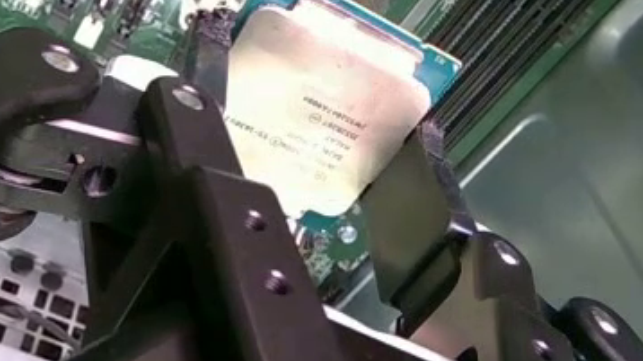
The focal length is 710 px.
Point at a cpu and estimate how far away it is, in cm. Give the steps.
Location: (345, 83)
Edges: (229, 55), (398, 150)
Span in the image = sqrt((398 - 229)**2 + (150 - 55)**2) = 194 px
Actual span ~ 4.2 cm
Distance from the camera = focal length * actual span / span in the image = 710 * 4.2 / 194 = 15.4 cm
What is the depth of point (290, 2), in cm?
14.4
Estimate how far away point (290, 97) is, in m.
0.144
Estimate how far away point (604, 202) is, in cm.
21.1
